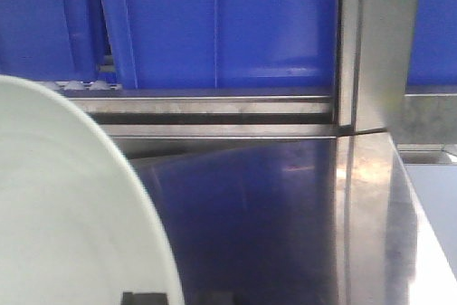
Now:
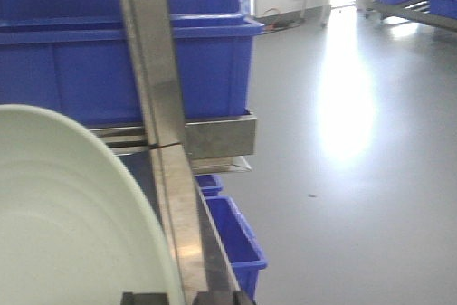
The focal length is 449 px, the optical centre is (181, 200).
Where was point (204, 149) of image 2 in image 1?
[412, 132]
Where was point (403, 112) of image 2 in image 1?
out of view
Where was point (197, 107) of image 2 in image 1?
[415, 69]
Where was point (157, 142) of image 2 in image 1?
[351, 125]
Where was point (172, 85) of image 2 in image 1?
[398, 46]
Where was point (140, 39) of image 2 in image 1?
out of view
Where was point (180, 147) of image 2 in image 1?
[388, 137]
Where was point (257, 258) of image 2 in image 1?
hidden
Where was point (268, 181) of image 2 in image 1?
hidden
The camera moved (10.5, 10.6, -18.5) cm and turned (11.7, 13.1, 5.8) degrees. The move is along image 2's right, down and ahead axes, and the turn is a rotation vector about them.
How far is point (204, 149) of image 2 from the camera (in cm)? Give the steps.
In image 1: (412, 132)
Lens distortion: small
Without the rotation = (412, 132) rotated by (-11.7, -13.1, -5.8) degrees = (289, 210)
Shift in x = 289 − 204 = 85 px
Pixels from centre = 289 − 181 = 108 px
Depth = (focal length × move right − pixels from centre × move ahead) ÷ shift = (449 × 10.5 − 108 × (-18.5)) ÷ 85 = (4714.5 − (-1998)) ÷ 85 = 6712.5 ÷ 85 = 79.0 cm
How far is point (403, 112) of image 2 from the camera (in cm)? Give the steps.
In image 1: out of view, so can't triangulate
Depth ≈ 259.1 cm
